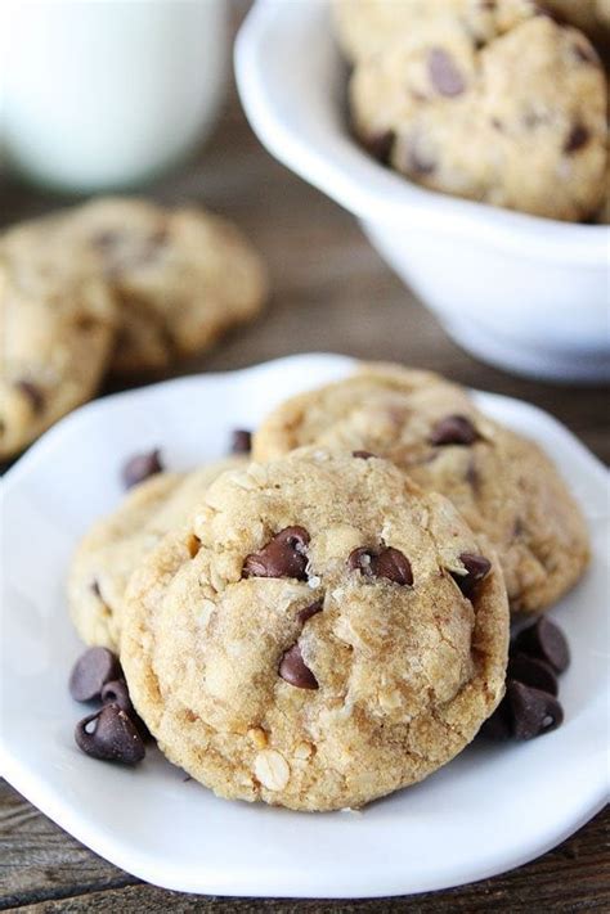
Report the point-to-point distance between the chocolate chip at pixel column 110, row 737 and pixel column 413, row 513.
Looks like 5.8 cm.
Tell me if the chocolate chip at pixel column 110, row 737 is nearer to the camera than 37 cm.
yes
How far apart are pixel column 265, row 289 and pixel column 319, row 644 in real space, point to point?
I get 15.4 cm.
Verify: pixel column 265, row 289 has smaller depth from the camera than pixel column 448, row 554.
no
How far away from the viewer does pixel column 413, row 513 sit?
It's 27.7 cm away.
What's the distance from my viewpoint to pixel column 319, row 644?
26.4 cm.
